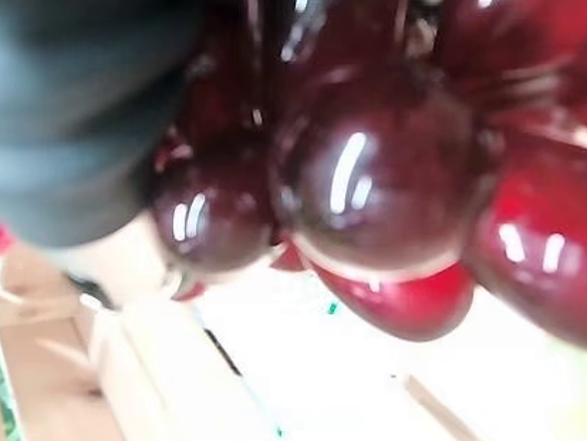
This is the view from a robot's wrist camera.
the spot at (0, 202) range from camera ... 60 mm
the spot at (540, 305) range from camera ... 66 mm
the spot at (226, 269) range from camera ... 81 mm
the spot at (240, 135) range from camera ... 79 mm
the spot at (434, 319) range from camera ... 85 mm
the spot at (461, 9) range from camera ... 70 mm
